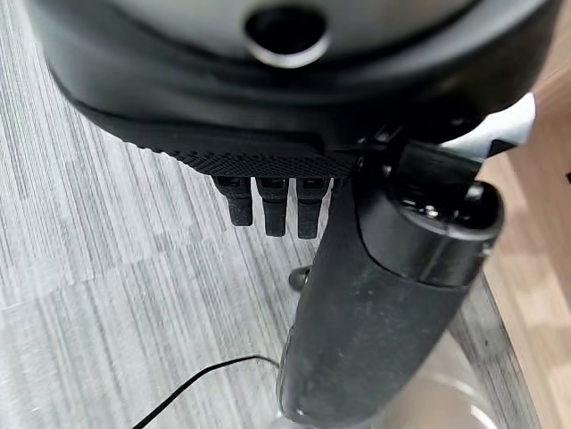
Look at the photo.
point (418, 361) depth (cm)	8.3
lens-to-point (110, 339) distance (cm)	56.9
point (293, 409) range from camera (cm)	11.0
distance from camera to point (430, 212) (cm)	6.3
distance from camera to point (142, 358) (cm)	57.1
